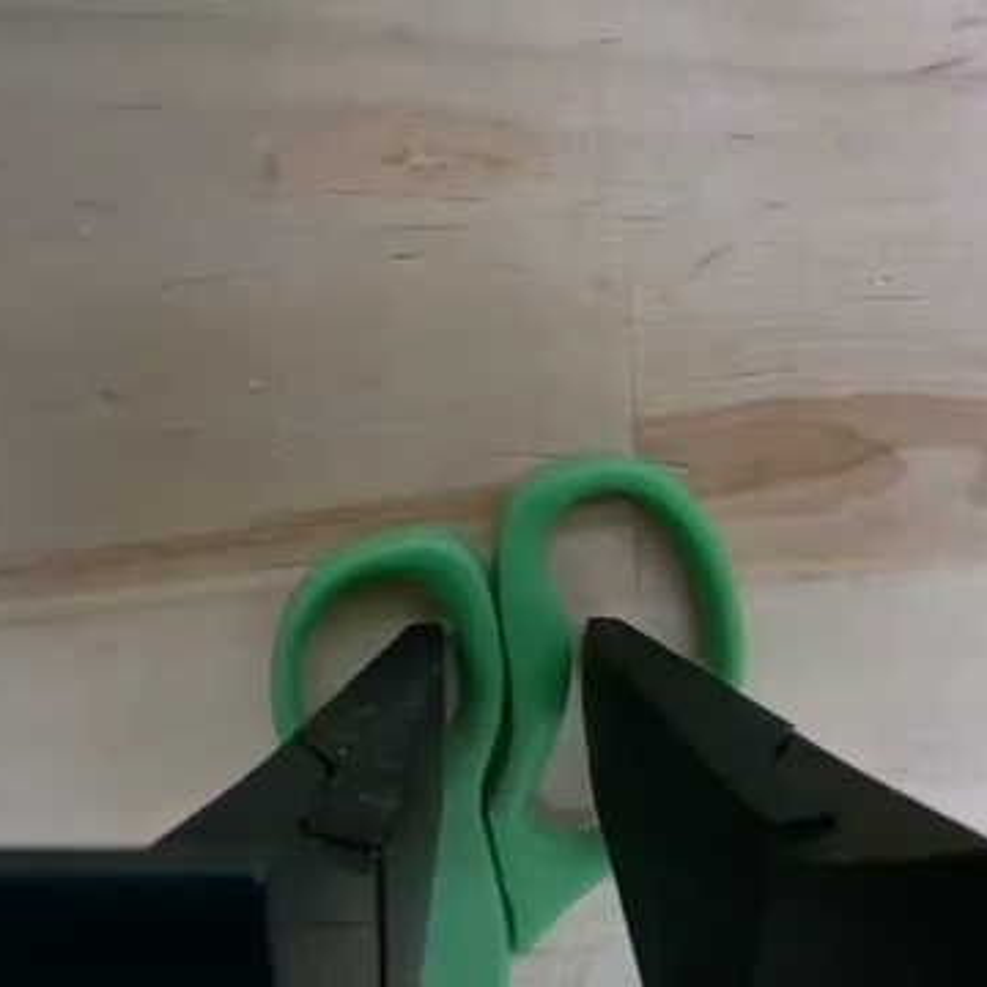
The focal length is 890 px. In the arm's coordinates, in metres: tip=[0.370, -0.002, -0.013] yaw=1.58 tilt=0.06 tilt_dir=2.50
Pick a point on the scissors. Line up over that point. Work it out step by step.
Scissors: pixel (519, 862)
Spot straight below the gripper: (514, 657)
Offset right in the picture ≈ 0.001 m
Offset up in the picture ≈ -0.029 m
Picture right, in the arm's axes = (cos(yaw), sin(yaw)) = (cos(1.58), sin(1.58)) = (-0.009, 1.000)
Picture up, in the arm's axes = (-sin(yaw), cos(yaw)) = (-1.000, -0.009)
Move = offset right · picture right + offset up · picture up = 0.001 · (-0.009, 1.000) + (-0.029) · (-1.000, -0.009) = (0.029, 0.001) m
New position = tip + move = (0.370, -0.002) + (0.029, 0.001) = (0.399, -0.001) m
Distance to move = √(0.029² + 0.001²) = 0.029 m
Lined up before moving (within 0.02 m)? 0.029 ≥ 0.02, so no
